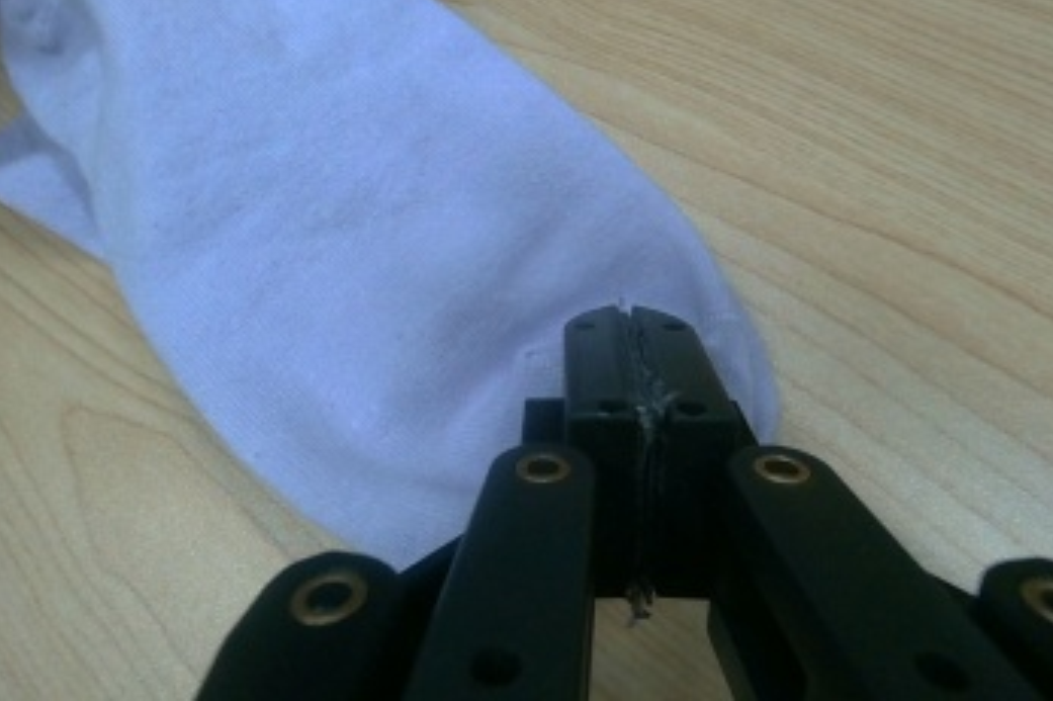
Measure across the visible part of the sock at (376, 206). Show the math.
Real size ≈ 8.1 cm
Endpoints: (189, 394), (515, 68)
Apparent size = sqrt((515 - 189)^2 + (394 - 68)^2) = 461 px
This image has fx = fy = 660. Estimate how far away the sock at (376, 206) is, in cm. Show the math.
Depth = focal length * real size / apparent size = 660 * 8.1 / 461 = 11.6 cm
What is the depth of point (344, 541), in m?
0.095
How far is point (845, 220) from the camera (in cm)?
13.3
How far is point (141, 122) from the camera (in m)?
0.127
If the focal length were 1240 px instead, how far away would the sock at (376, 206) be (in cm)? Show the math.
Depth = focal length * real size / apparent size = 1240 * 8.1 / 461 = 21.8 cm
